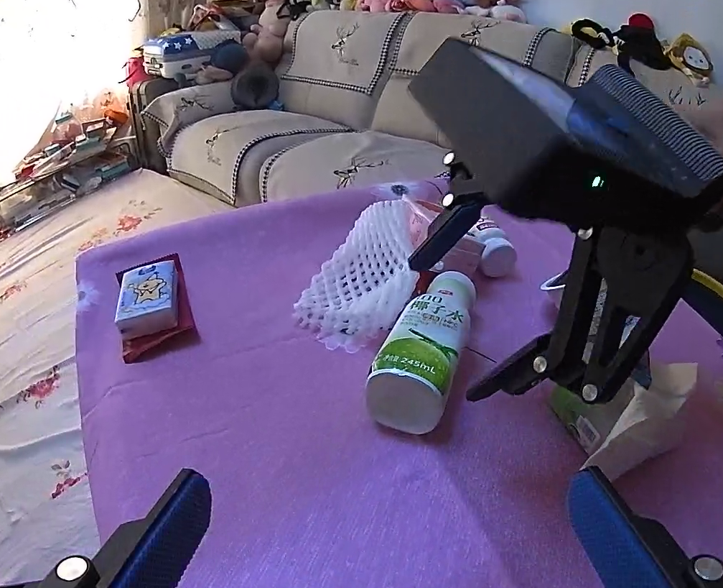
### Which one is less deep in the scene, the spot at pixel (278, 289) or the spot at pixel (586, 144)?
The spot at pixel (586, 144) is closer.

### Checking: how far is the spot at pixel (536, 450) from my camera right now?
That's 275 mm.

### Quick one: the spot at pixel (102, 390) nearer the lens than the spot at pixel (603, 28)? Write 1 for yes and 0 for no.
1

